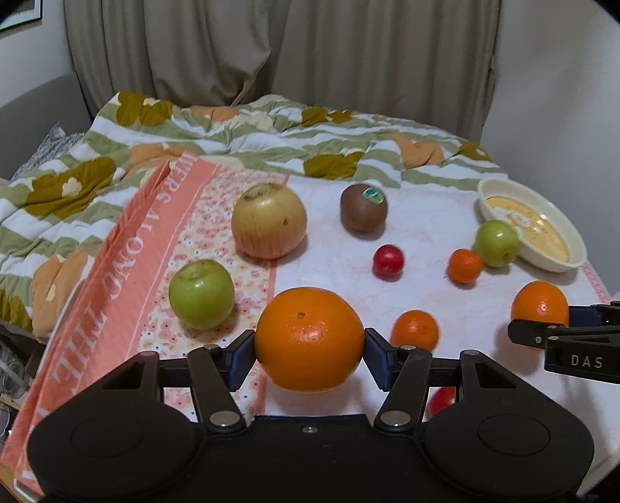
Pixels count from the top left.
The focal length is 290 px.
(1) Which one is physically more compact, the green apple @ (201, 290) or the small red fruit @ (388, 260)?
Solution: The small red fruit.
(2) Can you confirm whether the large orange @ (309, 343) is wider than 12 cm? True or false?
Solution: False.
(3) To put the small red fruit @ (388, 260) at the large orange @ (309, 343), which way in the frame must it move? Answer with up or down.
Solution: Down.
(4) Along the horizontal axis of the image, is the green apple left or right of the large orange @ (309, 343)?
Solution: Left.
(5) Would a person carrying the green apple over to the small red fruit @ (388, 260) have to move it toward the right or the left side of the photo?
Solution: Right.
(6) The small red fruit @ (388, 260) is staying where it is; to get the large orange @ (309, 343) there, must it go farther from the camera or closer to it?
Solution: Farther.
(7) Relative to the camera, is the green apple closer or farther than the large orange @ (309, 343)?
Solution: Farther.
